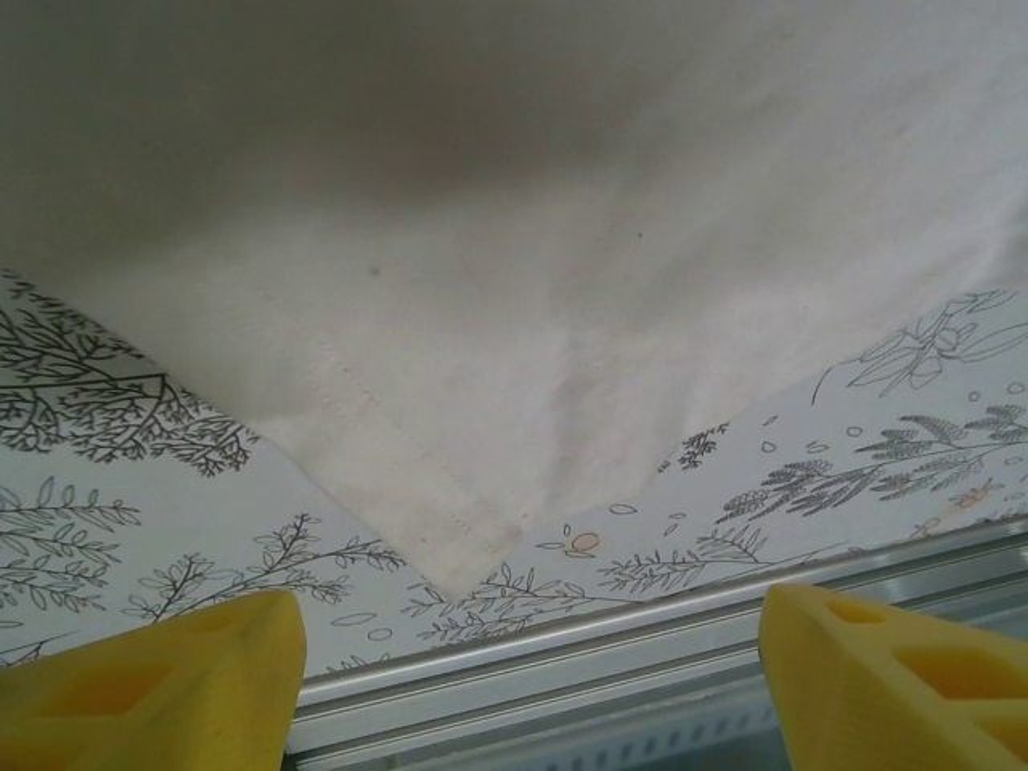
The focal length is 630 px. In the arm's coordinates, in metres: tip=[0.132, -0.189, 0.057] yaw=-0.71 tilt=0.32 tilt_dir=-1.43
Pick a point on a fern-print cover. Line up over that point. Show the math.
Fern-print cover: pixel (148, 513)
Going straight down, the gripper lands at: (473, 418)
Gap right in the image ≈ -0.068 m
Gap up in the image ≈ -0.013 m
Image right, in the arm's axes = (cos(yaw), sin(yaw)) = (cos(-0.71), sin(-0.71)) = (0.758, -0.652)
Image up, in the arm's axes = (-sin(yaw), cos(yaw)) = (0.652, 0.758)
Move = gap right × image right + gap up × image up = -0.068 × (0.758, -0.652) + (-0.013) × (0.652, 0.758) = (-0.060, 0.034) m
Goal = tip + move = (0.132, -0.189) + (-0.060, 0.034) = (0.072, -0.155) m
Distance to move = √((-0.060)² + 0.034²) = 0.069 m
Lined up already (within 0.02 m)? 0.069 ≥ 0.02, so no
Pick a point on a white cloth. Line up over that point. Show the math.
White cloth: pixel (479, 249)
Going straight down, the gripper lands at: (473, 418)
Gap right in the image ≈ 0.003 m
Gap up in the image ≈ 0.038 m
Image right, in the arm's axes = (cos(yaw), sin(yaw)) = (cos(-0.71), sin(-0.71)) = (0.758, -0.652)
Image up, in the arm's axes = (-sin(yaw), cos(yaw)) = (0.652, 0.758)
Move = gap right × image right + gap up × image up = 0.003 × (0.758, -0.652) + 0.038 × (0.652, 0.758) = (0.027, 0.027) m
Goal = tip + move = (0.132, -0.189) + (0.027, 0.027) = (0.159, -0.162) m
Distance to move = √(0.027² + 0.027²) = 0.038 m
Lined up already (within 0.02 m)? 0.038 ≥ 0.02, so no
